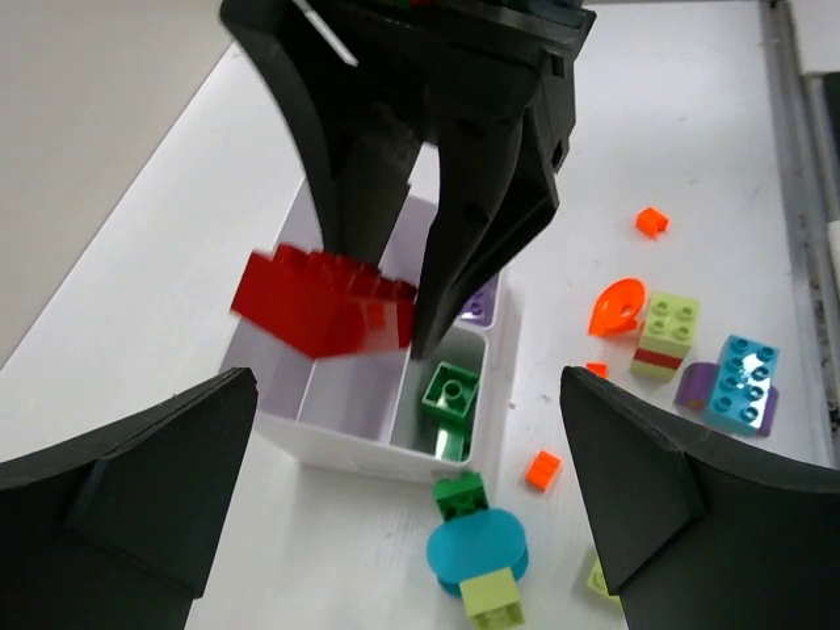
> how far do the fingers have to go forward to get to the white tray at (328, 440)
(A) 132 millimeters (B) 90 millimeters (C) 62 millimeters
(C) 62 millimeters
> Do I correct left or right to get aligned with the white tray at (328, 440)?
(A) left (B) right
(A) left
